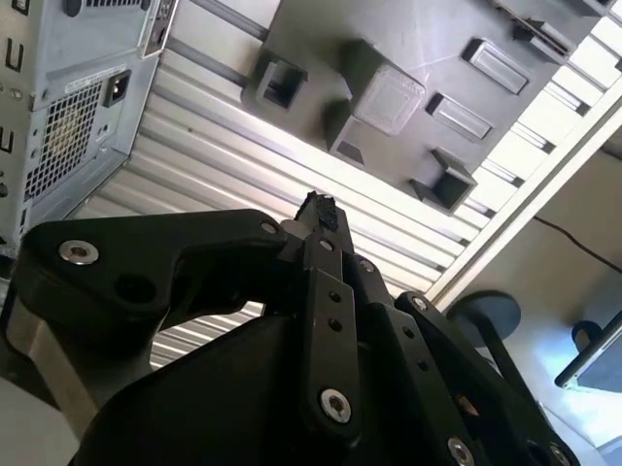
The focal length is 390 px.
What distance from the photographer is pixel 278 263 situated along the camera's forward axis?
0.108 meters

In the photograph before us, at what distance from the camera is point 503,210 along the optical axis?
38.7 cm

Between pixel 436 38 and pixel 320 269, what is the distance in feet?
0.872

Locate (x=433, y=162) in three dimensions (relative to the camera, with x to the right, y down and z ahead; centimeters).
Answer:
(11.3, -6.4, 35.0)

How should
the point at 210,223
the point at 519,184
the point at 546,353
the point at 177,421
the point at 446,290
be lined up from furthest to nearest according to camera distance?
the point at 546,353, the point at 446,290, the point at 519,184, the point at 210,223, the point at 177,421

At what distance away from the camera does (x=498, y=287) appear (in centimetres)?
150.3

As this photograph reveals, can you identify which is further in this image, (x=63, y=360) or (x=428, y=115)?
(x=428, y=115)

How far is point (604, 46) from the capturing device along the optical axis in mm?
306

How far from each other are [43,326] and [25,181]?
14.5cm

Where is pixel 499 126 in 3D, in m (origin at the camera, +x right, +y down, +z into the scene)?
(0.164, -0.092, 0.331)

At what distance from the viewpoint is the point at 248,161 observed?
35.3 centimetres

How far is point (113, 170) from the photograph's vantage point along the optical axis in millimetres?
310

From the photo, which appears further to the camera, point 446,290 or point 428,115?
point 446,290

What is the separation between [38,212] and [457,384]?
0.241 m

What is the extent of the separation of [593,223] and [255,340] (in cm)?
163.3

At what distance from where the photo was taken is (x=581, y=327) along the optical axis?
5.292ft

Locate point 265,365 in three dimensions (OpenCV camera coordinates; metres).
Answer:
(-0.008, 0.026, 0.073)

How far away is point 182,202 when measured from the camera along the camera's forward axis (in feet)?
1.223

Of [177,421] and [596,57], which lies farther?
[596,57]

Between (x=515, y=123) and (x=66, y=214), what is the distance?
1.192ft

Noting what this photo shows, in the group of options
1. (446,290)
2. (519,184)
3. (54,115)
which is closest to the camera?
(54,115)

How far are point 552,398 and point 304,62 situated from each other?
229.5cm

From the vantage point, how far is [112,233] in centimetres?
7.8
